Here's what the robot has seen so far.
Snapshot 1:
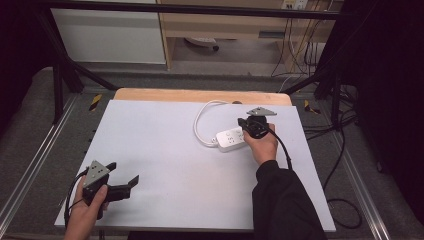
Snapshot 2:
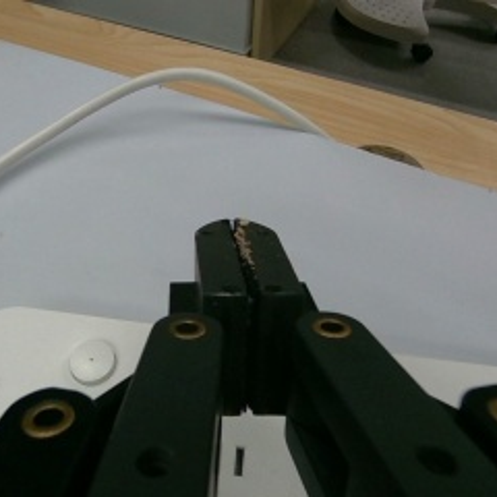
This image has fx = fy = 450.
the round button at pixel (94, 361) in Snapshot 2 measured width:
15 mm
